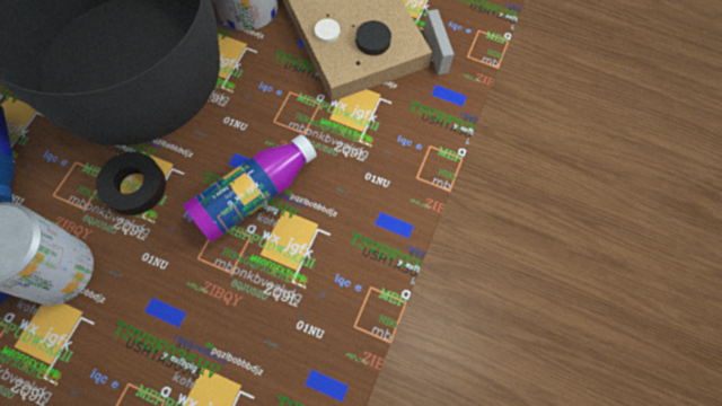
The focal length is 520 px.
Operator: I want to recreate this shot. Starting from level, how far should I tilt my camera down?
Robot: 69 degrees
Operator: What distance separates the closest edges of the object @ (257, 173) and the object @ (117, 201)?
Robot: 40 mm
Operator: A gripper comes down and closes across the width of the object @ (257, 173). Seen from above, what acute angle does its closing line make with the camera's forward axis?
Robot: 39 degrees
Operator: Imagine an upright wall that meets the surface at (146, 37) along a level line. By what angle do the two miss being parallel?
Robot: 90 degrees
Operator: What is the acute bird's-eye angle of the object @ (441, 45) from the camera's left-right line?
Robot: 76 degrees
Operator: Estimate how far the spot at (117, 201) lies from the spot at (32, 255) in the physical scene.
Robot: 124 mm
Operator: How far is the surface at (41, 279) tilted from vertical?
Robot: 0 degrees
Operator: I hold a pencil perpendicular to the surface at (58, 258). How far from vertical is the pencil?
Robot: 90 degrees
